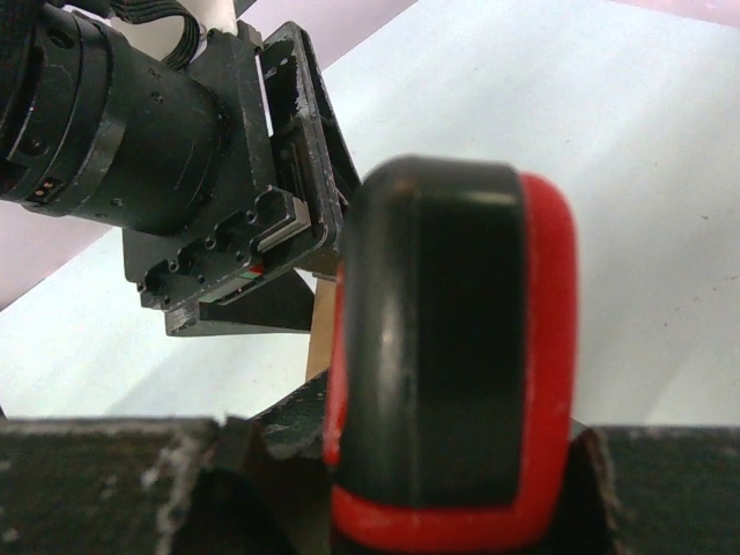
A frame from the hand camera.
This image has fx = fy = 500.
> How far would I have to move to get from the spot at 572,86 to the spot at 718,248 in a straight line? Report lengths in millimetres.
Somewhere around 222 mm.
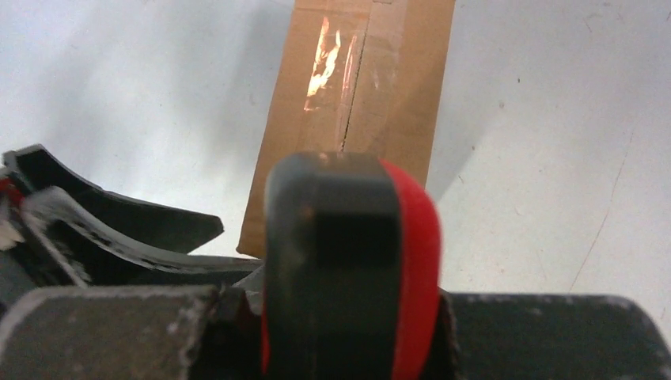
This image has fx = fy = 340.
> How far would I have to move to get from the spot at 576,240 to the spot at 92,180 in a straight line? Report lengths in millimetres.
Somewhere around 459 mm.
